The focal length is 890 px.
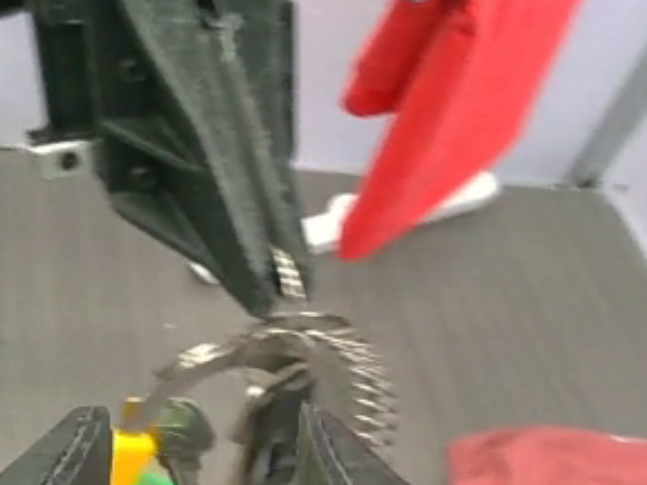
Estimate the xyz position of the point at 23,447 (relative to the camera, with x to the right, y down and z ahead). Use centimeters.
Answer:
(-21.6, 14.8, 60.6)

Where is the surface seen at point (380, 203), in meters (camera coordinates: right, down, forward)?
(0.038, -0.026, 0.622)

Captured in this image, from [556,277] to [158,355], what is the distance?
43.1cm

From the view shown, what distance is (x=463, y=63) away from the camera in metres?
0.530

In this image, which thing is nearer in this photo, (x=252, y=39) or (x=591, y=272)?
(x=252, y=39)

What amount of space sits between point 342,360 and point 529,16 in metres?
0.469

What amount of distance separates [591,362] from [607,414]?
5.9 cm

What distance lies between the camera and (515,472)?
672 millimetres

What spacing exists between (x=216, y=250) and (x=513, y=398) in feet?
2.021

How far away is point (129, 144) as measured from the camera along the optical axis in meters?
0.235

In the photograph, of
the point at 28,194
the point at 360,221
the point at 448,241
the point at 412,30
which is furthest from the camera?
the point at 448,241

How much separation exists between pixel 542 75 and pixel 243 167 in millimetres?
585

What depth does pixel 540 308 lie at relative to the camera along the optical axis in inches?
34.68

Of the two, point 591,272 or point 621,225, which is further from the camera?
point 621,225

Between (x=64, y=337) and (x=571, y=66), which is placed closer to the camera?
(x=64, y=337)

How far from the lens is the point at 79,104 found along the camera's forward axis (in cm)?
24.4

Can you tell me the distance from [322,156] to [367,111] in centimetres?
39.1

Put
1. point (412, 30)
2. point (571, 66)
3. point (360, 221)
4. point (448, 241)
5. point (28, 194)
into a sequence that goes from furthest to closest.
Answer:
point (571, 66), point (448, 241), point (28, 194), point (360, 221), point (412, 30)

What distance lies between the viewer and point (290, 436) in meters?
0.219

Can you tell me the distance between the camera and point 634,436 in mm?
792

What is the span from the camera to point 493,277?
35.15 inches

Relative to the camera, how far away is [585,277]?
93.8cm

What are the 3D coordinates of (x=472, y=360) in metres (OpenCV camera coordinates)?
(0.131, 0.106, 0.802)
